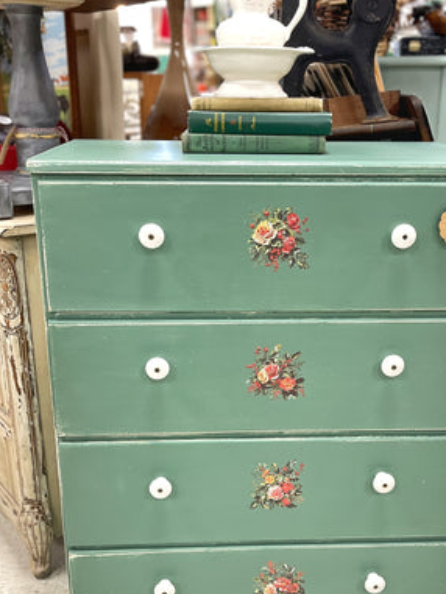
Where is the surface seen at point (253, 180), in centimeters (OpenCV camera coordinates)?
(5, -18, 114)

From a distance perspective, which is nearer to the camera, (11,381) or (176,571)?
(176,571)

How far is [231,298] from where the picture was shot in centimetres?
119

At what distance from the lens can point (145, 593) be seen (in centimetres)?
137

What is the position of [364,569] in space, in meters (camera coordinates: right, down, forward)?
(0.27, 0.53, 1.37)

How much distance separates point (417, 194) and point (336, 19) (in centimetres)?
85

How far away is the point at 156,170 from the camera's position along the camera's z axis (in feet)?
3.69

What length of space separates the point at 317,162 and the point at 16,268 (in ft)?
2.40

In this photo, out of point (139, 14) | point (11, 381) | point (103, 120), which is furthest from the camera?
point (139, 14)

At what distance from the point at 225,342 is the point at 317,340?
0.16m

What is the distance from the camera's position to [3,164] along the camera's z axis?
181cm

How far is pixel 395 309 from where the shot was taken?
1.21m

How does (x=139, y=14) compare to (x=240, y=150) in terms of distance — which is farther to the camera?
(x=139, y=14)

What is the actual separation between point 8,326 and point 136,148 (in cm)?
51

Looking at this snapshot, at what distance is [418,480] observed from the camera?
131cm

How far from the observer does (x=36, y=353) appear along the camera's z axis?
5.33 feet

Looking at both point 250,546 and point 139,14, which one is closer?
point 250,546

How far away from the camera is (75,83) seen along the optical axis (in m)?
2.19

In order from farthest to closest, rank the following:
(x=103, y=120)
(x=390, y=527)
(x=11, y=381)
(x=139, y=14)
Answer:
(x=139, y=14), (x=103, y=120), (x=11, y=381), (x=390, y=527)

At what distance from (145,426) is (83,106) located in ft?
4.29

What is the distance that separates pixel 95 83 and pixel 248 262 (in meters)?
1.28

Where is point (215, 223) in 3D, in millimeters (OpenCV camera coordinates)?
(-11, -116, 1157)

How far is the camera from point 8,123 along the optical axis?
6.50ft
